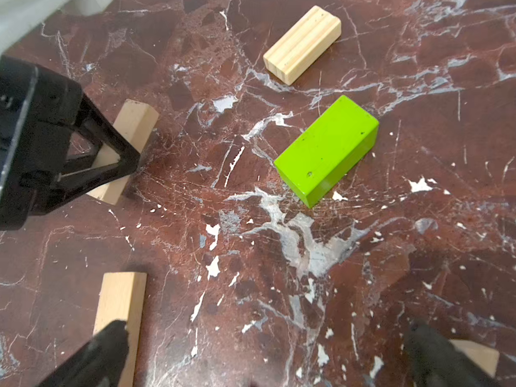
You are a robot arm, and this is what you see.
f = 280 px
**Scanning this image left to right, as in English, would you reach the green bar before or after the centre?**
after

**If you had to point to where the green bar isn't, would you point left or right of centre?**
left

**If the picture were mirrored top-to-bottom, would the green bar then sit nearer the top edge than the grooved tan block at x=298, y=49?**
yes

**Rotating the picture 90 degrees counterclockwise, which would sit farther left, the green bar or the grooved tan block at x=298, y=49?**
the grooved tan block

